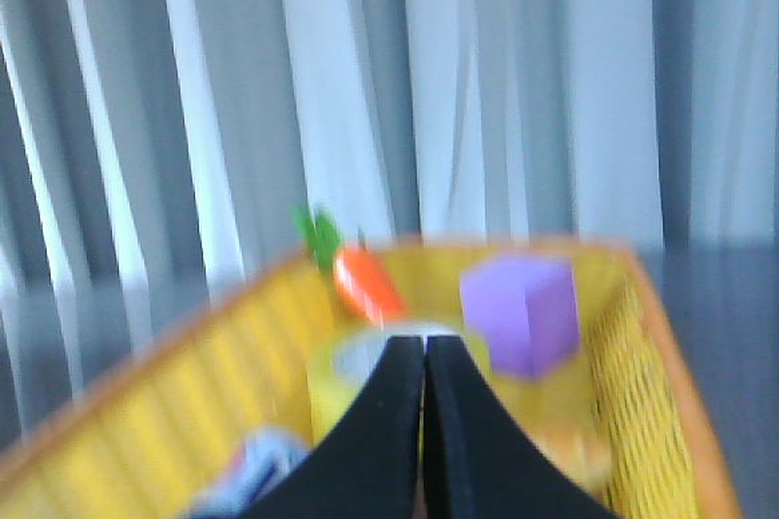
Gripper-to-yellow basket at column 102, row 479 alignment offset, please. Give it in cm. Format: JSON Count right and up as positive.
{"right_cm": -15.7, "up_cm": -15.4}
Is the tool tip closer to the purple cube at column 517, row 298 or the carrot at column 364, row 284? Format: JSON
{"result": "purple cube"}
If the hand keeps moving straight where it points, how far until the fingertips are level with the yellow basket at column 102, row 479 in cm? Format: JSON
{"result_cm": 15.4}
